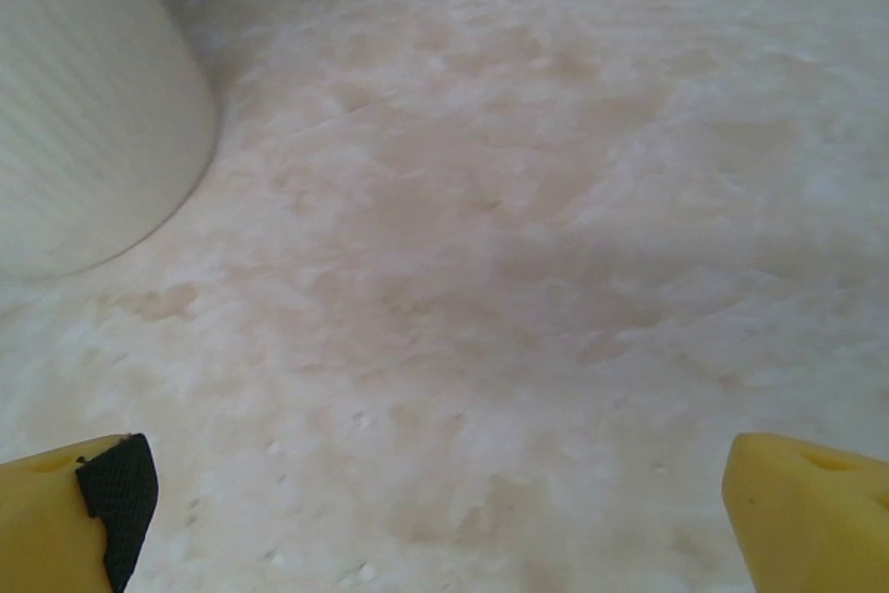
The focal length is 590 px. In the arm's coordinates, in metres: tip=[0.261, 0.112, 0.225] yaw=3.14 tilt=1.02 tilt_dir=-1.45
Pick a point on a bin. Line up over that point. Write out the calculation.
Bin: at (65, 104)
Going straight down, the gripper lands at: (523, 557)
Gap right in the image: about -0.220 m
Gap up in the image: about 0.211 m
Image right, in the arm's axes = (cos(yaw), sin(yaw)) = (cos(3.14), sin(3.14)) = (-1.000, 0.002)
Image up, in the arm's axes = (-sin(yaw), cos(yaw)) = (-0.002, -1.000)
Move = gap right * image right + gap up * image up = -0.220 * (-1.000, 0.002) + 0.211 * (-0.002, -1.000) = (0.220, -0.211) m
Target = tip + move = (0.261, 0.112) + (0.220, -0.211) = (0.481, -0.099) m
Length of the move = sqrt(0.220^2 + (-0.211)^2) = 0.305 m
Lined up to begin with (within 0.02 m)? 0.305 >= 0.02, so no
